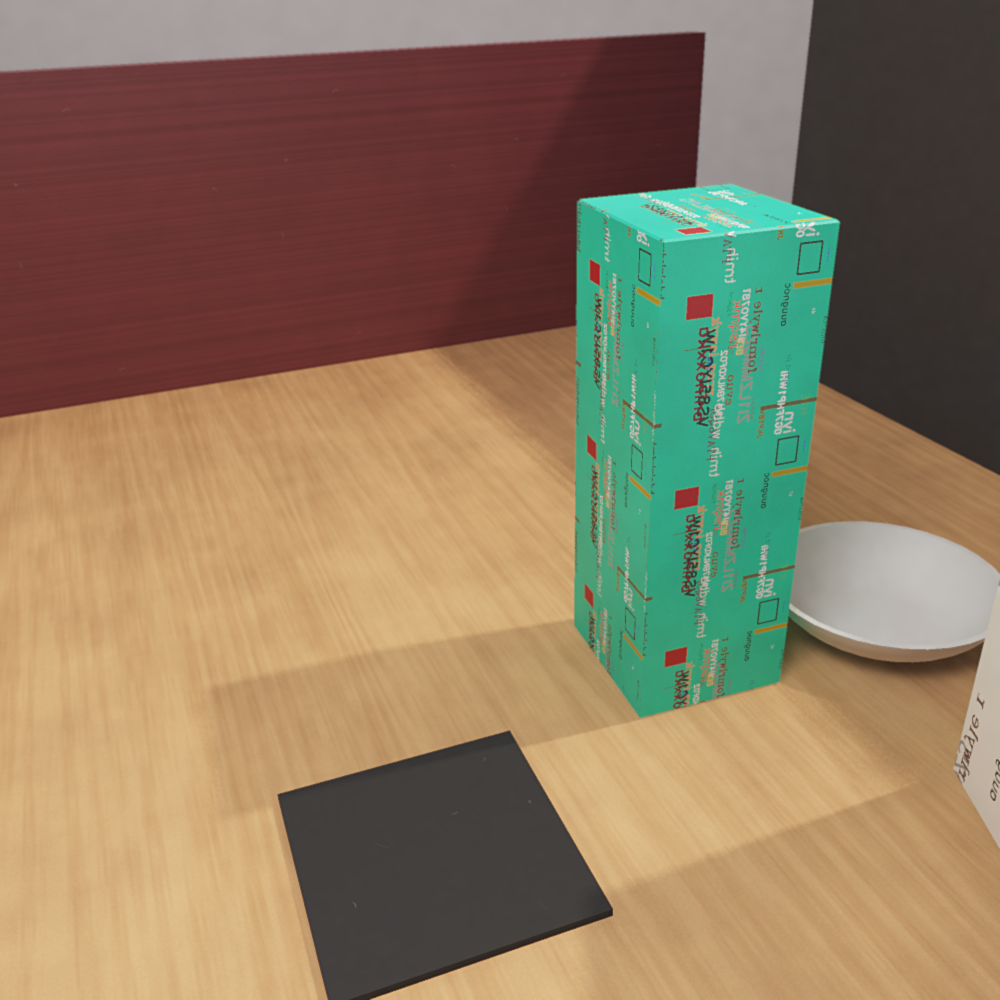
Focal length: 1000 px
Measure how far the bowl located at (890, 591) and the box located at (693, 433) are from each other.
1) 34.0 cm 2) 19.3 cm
2
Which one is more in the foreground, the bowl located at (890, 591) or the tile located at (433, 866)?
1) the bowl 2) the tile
2
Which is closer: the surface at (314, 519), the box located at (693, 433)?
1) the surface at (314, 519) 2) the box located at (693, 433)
2
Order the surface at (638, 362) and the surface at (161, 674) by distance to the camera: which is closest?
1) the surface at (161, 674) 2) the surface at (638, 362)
2
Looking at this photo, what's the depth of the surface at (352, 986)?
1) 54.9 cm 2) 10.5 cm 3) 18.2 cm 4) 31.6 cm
4
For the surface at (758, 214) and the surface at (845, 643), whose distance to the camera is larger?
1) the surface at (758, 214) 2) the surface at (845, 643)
2
